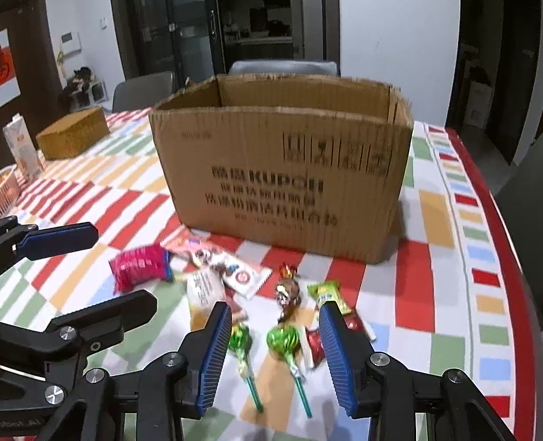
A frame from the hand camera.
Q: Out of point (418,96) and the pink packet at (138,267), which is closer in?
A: The pink packet at (138,267), I think.
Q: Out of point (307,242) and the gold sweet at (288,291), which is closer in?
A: The gold sweet at (288,291), I think.
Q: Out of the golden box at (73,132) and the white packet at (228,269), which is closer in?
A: The white packet, I think.
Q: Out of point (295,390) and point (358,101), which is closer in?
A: Point (295,390), I think.
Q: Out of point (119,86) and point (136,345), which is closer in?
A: Point (136,345), I think.
